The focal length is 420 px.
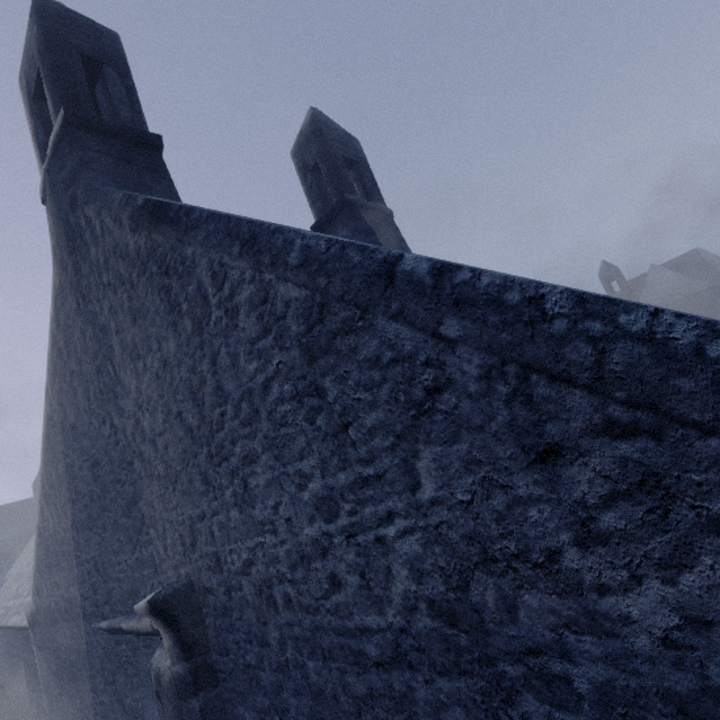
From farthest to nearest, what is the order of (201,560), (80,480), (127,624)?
(80,480) → (127,624) → (201,560)

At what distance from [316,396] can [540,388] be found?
133 cm

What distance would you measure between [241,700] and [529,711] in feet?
10.2

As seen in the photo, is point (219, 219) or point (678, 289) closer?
point (219, 219)

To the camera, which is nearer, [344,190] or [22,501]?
[344,190]

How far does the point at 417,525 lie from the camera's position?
2022 mm

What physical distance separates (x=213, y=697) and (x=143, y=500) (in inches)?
88.0

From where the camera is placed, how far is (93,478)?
6164 mm

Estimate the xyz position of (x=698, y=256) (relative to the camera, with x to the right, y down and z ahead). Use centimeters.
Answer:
(3488, -1061, 4315)

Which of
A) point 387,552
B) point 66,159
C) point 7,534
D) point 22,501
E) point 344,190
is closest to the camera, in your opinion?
point 387,552

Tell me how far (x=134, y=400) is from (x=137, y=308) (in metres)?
1.11

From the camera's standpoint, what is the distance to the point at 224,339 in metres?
3.22

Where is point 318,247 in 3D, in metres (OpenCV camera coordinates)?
(-0.24, -0.65, 2.47)

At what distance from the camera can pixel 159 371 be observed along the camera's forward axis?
424 centimetres

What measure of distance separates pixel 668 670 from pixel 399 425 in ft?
4.24

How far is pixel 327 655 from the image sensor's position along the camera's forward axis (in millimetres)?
2684

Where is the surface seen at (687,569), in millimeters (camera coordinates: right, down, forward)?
(1019, 653, 1268)

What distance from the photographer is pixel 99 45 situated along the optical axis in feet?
23.3

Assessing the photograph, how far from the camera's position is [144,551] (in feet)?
17.1

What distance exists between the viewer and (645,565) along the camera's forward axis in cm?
135

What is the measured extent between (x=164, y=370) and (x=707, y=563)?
418cm

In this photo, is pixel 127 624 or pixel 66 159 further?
pixel 66 159

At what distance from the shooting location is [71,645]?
7310mm
